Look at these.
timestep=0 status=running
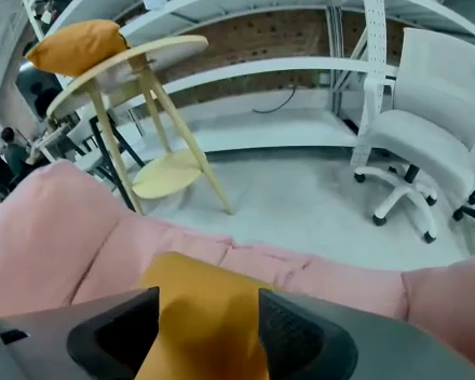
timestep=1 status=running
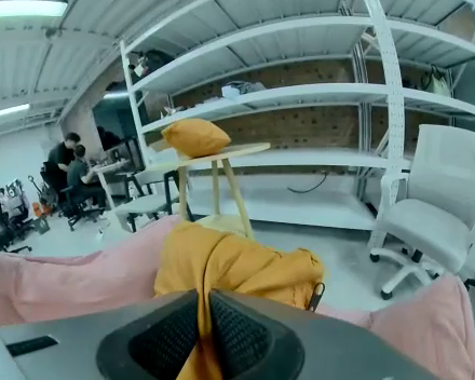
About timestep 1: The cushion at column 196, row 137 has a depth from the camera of 46.4 cm.
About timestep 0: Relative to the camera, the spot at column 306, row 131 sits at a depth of 101.6 cm.
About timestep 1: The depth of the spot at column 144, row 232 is 31.0 cm.
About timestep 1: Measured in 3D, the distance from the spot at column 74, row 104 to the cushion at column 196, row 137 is 477.4 cm.
